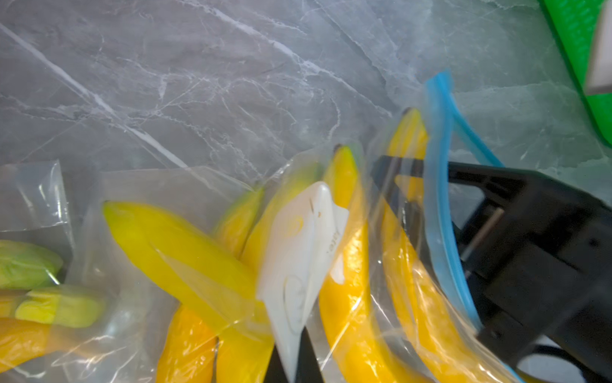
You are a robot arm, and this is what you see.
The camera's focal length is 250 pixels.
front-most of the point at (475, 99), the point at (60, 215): The point at (60, 215)
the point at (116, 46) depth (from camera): 8 inches
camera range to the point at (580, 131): 10 inches
